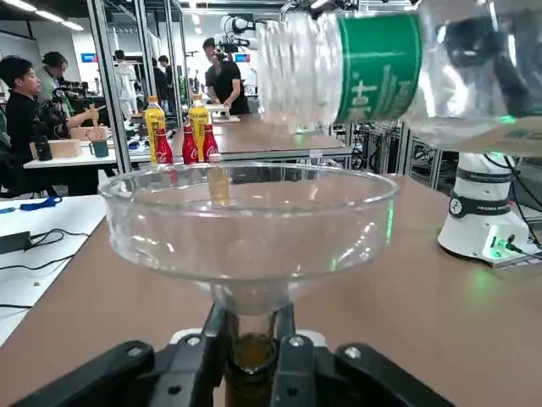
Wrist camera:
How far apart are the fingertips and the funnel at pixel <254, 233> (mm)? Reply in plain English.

70 mm away.

